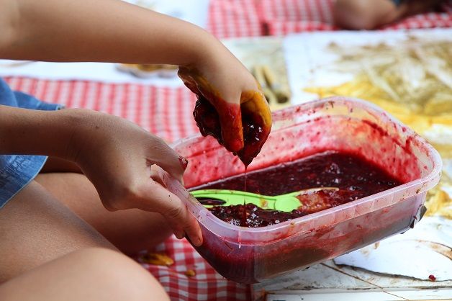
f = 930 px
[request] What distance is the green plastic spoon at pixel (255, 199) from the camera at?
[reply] 89.3 cm
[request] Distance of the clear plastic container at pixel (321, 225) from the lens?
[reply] 81.7 cm
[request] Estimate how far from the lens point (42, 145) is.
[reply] 80.6 cm
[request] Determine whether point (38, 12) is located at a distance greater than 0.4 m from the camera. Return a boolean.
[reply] True
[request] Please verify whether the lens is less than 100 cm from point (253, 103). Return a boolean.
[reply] True
